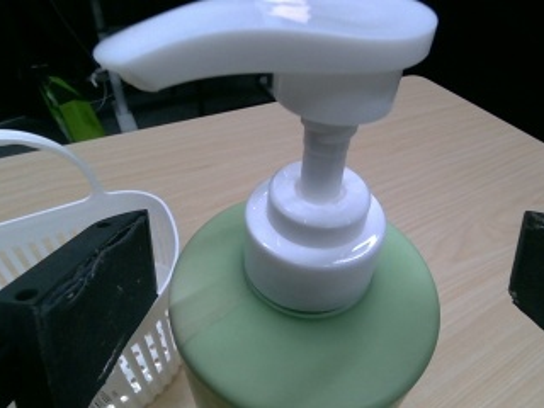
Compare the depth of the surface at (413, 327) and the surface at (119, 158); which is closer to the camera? surface at (413, 327)
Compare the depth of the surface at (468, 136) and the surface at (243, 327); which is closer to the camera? surface at (243, 327)
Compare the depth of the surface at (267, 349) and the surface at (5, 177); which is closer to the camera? surface at (267, 349)
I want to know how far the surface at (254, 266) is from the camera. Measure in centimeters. 9.5
